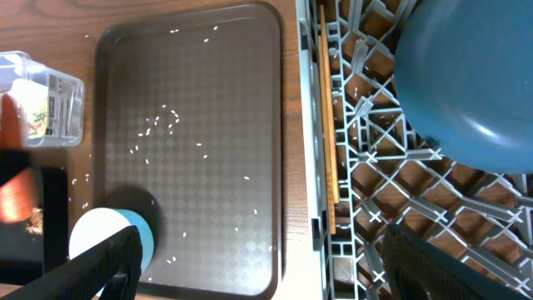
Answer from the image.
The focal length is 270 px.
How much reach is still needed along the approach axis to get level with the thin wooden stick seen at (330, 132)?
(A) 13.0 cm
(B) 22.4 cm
B

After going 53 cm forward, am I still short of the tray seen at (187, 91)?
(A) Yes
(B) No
B

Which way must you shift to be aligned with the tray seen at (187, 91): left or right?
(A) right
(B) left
B

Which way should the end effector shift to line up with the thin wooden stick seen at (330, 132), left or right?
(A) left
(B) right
B

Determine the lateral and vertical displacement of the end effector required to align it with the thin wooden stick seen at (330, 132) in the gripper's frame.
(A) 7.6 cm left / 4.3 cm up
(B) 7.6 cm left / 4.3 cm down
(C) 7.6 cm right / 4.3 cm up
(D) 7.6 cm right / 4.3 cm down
D

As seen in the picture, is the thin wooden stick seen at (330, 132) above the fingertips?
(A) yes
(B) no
A

